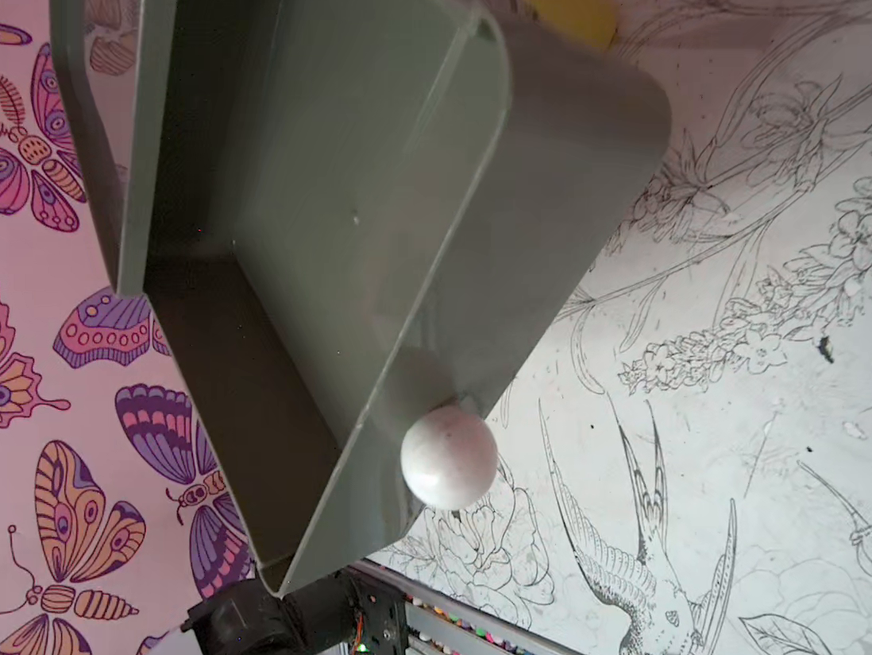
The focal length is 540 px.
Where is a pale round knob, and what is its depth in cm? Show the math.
Pixel: (450, 443)
Edges: (427, 414), (472, 504)
Apparent span = √((472 - 427)² + (504 - 414)²) = 101 px
Physical span ≈ 2.7 cm
Distance from the camera = focal length · physical span / apparent span = 540 · 2.7 / 101 = 14.4 cm
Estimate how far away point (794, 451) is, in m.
0.245
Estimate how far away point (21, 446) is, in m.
0.646
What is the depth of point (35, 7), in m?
0.659
